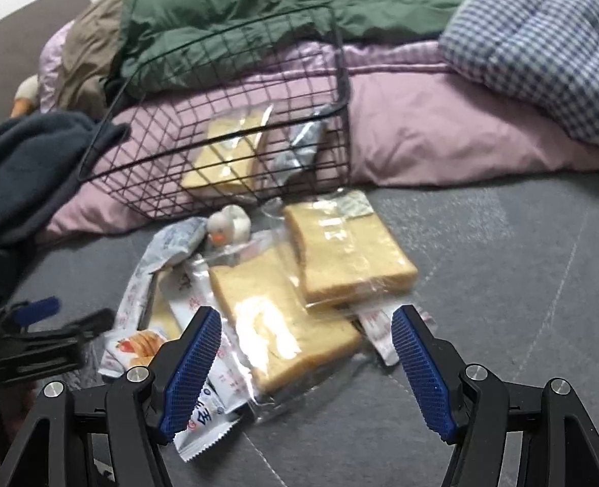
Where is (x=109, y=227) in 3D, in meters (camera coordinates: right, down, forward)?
(-0.267, -0.019, 0.383)

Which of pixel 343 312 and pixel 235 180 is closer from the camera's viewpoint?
pixel 343 312

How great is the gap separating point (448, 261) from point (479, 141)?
135 millimetres

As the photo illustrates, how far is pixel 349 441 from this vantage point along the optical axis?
0.187m

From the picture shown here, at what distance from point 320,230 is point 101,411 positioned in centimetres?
21.6

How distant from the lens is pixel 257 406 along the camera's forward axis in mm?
190

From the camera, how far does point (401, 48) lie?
38.0 centimetres

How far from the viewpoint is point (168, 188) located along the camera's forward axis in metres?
0.376

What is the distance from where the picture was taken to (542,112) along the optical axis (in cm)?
26.2

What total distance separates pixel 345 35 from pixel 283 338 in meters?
0.461

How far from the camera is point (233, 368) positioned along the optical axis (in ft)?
0.698

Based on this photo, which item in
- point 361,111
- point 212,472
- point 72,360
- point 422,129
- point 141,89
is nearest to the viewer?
point 72,360

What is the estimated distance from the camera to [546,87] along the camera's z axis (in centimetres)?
22.0

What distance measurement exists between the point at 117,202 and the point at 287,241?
268mm

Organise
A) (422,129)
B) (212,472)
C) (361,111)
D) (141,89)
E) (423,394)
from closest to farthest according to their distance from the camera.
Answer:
(423,394)
(212,472)
(422,129)
(361,111)
(141,89)

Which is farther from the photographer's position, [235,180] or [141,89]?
[141,89]

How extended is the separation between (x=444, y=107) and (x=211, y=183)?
27.5cm

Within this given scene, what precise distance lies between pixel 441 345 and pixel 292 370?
0.132 meters

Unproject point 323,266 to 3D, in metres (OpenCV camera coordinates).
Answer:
(0.017, 0.017, 0.228)

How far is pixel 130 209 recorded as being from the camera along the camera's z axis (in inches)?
14.55

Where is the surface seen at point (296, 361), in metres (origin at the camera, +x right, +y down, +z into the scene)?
(-0.002, 0.079, 0.200)

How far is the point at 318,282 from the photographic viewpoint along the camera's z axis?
0.714 ft
